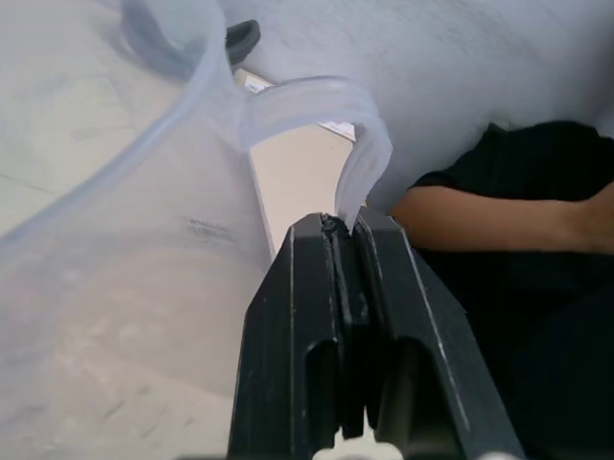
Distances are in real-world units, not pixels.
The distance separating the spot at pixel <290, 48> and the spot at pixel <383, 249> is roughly 59.8cm.
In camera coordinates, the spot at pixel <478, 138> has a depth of 66.4cm.
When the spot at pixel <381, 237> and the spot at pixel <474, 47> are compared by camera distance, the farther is the spot at pixel <474, 47>.
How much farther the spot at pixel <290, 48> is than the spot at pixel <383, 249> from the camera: 52.9cm.
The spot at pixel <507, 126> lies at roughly 65.8cm from the camera.
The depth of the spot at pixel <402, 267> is 6.6cm.
